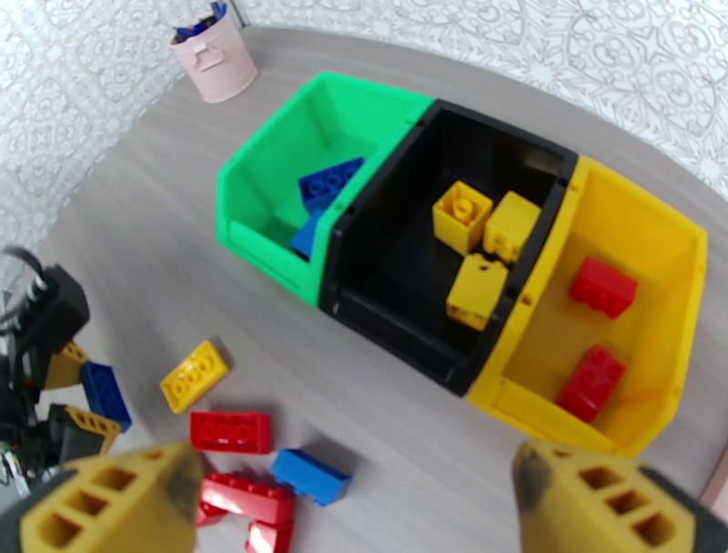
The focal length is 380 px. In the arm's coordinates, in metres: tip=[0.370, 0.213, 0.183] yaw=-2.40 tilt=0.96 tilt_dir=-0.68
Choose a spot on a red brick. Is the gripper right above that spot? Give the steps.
Red brick: pixel (228, 429)
Where the gripper would land: (419, 461)
Gap right in the image ≈ -0.137 m
Gap up in the image ≈ 0.021 m
Image right, in the arm's axes = (cos(yaw), sin(yaw)) = (cos(-2.40), sin(-2.40)) = (-0.737, -0.675)
Image up, in the arm's axes = (-sin(yaw), cos(yaw)) = (0.675, -0.737)
Move = gap right · image right + gap up · image up = -0.137 · (-0.737, -0.675) + 0.021 · (0.675, -0.737) = (0.115, 0.077) m
New position = tip + move = (0.370, 0.213) + (0.115, 0.077) = (0.485, 0.290) m
Distance to move = √(0.115² + 0.077²) = 0.138 m
Lined up (within 0.02 m)? 0.138 ≥ 0.02, so no
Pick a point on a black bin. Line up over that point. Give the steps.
Black bin: pixel (383, 309)
Where the gripper would land: (419, 461)
Gap right in the image ≈ -0.015 m
Gap up in the image ≈ 0.098 m
Image right, in the arm's axes = (cos(yaw), sin(yaw)) = (cos(-2.40), sin(-2.40)) = (-0.737, -0.675)
Image up, in the arm's axes = (-sin(yaw), cos(yaw)) = (0.675, -0.737)
Move = gap right · image right + gap up · image up = -0.015 · (-0.737, -0.675) + 0.098 · (0.675, -0.737) = (0.077, -0.062) m
New position = tip + move = (0.370, 0.213) + (0.077, -0.062) = (0.447, 0.151) m
Distance to move = √(0.077² + (-0.062)²) = 0.099 m
Lined up already (within 0.02 m)? 0.099 ≥ 0.02, so no
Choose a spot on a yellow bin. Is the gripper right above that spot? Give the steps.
Yellow bin: pixel (547, 413)
Where the gripper would land: (419, 461)
Gap right in the image ≈ 0.082 m
Gap up in the image ≈ 0.021 m
Image right, in the arm's axes = (cos(yaw), sin(yaw)) = (cos(-2.40), sin(-2.40)) = (-0.737, -0.675)
Image up, in the arm's axes = (-sin(yaw), cos(yaw)) = (0.675, -0.737)
Move = gap right · image right + gap up · image up = 0.082 · (-0.737, -0.675) + 0.021 · (0.675, -0.737) = (-0.046, -0.071) m
New position = tip + move = (0.370, 0.213) + (-0.046, -0.071) = (0.324, 0.142) m
Distance to move = √((-0.046)² + (-0.071)²) = 0.085 m
Lined up (within 0.02 m)? 0.085 ≥ 0.02, so no
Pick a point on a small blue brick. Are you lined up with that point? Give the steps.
Small blue brick: pixel (309, 476)
Where the gripper would land: (419, 461)
Gap right in the image ≈ -0.068 m
Gap up in the image ≈ -0.009 m
Image right, in the arm's axes = (cos(yaw), sin(yaw)) = (cos(-2.40), sin(-2.40)) = (-0.737, -0.675)
Image up, in the arm's axes = (-sin(yaw), cos(yaw)) = (0.675, -0.737)
Move = gap right · image right + gap up · image up = -0.068 · (-0.737, -0.675) + (-0.009) · (0.675, -0.737) = (0.044, 0.053) m
New position = tip + move = (0.370, 0.213) + (0.044, 0.053) = (0.414, 0.266) m
Distance to move = √(0.044² + 0.053²) = 0.069 m
Lined up (within 0.02 m)? 0.069 ≥ 0.02, so no
